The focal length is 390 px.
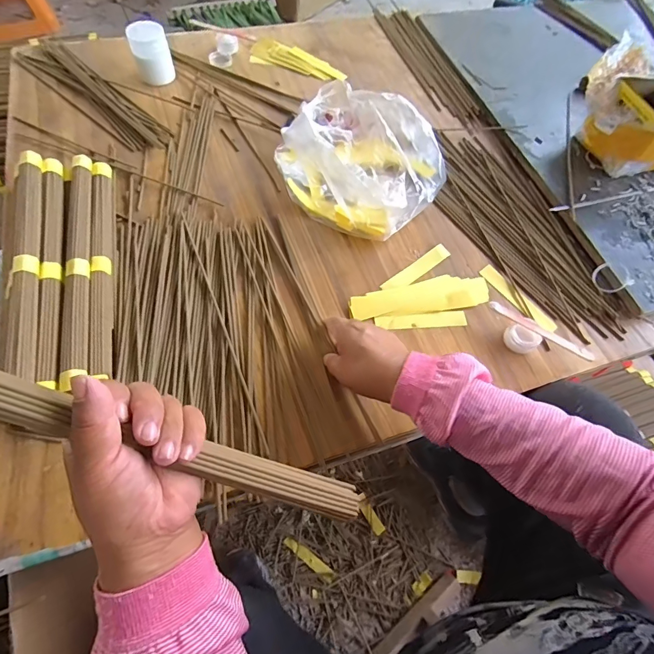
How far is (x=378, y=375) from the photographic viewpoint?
1.111 feet

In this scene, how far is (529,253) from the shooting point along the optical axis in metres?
0.513

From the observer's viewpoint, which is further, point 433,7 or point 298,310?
point 433,7

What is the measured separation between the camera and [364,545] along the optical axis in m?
0.724

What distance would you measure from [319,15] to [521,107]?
138.0 cm

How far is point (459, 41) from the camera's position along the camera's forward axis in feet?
2.487

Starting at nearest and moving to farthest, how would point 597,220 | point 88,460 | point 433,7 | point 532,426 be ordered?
point 88,460 < point 532,426 < point 597,220 < point 433,7

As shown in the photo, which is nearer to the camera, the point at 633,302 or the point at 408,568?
the point at 633,302

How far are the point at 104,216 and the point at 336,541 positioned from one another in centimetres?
65.7

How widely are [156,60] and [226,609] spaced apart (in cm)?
71.5

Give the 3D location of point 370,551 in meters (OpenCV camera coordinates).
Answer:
(0.081, 0.415, 0.720)

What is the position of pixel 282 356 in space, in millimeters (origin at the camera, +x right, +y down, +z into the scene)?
(-48, 32, 423)

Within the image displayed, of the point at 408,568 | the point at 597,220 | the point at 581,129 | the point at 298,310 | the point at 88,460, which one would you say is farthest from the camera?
the point at 408,568

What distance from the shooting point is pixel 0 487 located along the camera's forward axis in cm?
34.3

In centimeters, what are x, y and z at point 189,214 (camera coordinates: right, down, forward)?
(-17.6, -14.4, 49.7)

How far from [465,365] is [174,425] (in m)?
0.226

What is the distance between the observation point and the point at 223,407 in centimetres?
39.0

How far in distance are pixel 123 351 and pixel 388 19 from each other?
0.796m

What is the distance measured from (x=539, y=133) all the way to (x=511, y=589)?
0.628 metres

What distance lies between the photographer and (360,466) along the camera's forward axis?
78.6 cm

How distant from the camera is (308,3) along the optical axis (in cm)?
149.9

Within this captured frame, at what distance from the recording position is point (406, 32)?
0.738 metres

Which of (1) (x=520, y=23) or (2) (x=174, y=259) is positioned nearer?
(2) (x=174, y=259)
